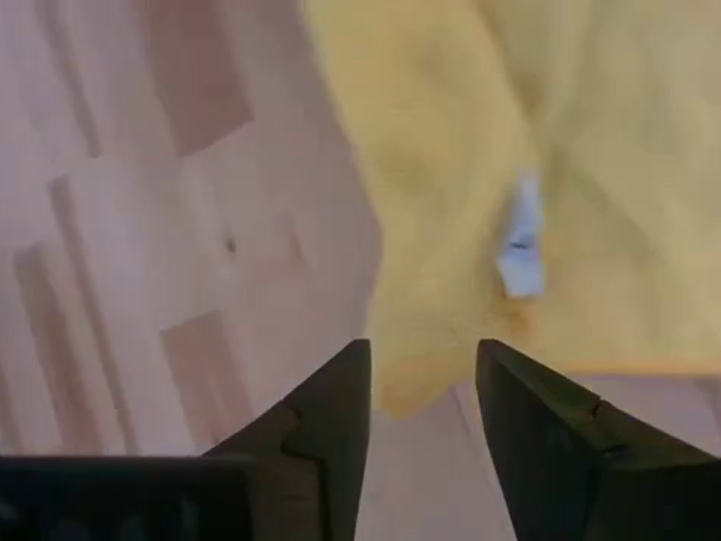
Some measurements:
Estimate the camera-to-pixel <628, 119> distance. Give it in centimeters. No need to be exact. roughly 17 cm
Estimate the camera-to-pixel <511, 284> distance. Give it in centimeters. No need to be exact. roughly 18 cm
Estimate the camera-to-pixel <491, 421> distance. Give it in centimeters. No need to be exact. roughly 9 cm
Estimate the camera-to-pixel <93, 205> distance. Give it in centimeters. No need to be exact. roughly 26 cm
